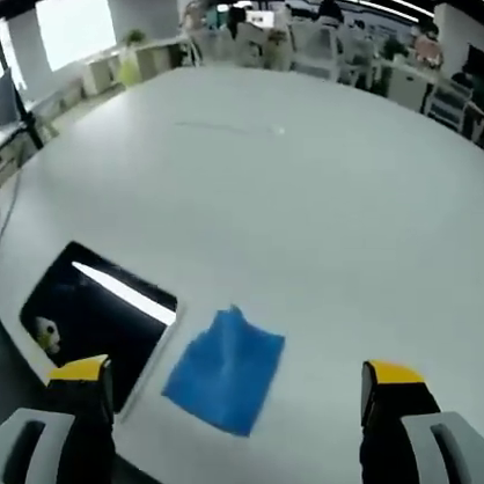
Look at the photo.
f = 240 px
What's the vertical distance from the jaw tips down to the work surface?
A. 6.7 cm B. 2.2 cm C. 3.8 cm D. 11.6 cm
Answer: D. 11.6 cm
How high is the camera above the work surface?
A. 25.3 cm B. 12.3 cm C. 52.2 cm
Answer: A. 25.3 cm
